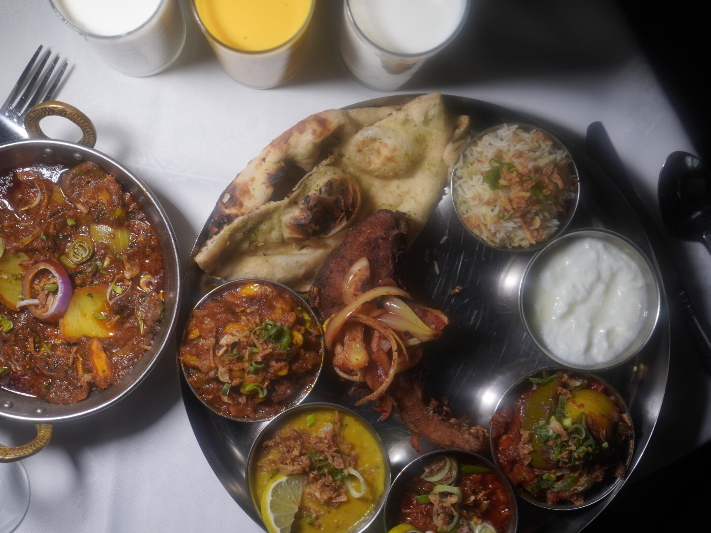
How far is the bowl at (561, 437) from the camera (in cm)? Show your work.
Edge pixels: (490, 437), (633, 437)
Real span ≈ 9.4 cm
Span in the image = 633 − 490 = 143 px
Focal length ≈ 1060 px
Distance = focal length × real span ÷ span in the image = 1060 × 9.4 ÷ 143 = 69.7 cm
